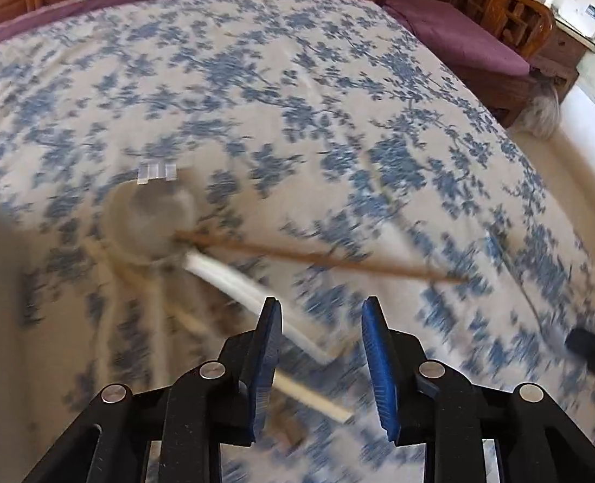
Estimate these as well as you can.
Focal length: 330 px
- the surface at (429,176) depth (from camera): 28.1 centimeters.
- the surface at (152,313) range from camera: 18.7 centimeters.
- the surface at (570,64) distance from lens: 98.7 centimeters.
